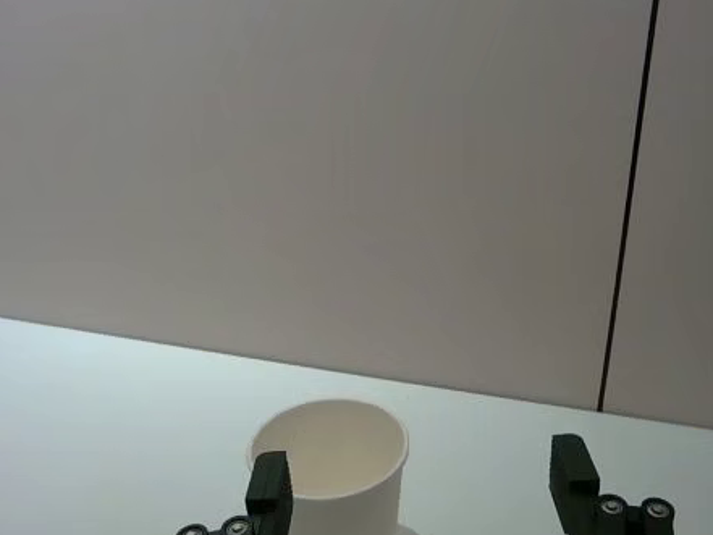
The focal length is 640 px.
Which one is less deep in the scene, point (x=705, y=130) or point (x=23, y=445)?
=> point (x=705, y=130)
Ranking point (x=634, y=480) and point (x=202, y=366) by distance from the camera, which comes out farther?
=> point (x=202, y=366)
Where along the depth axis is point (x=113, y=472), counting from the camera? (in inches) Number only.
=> 21.0
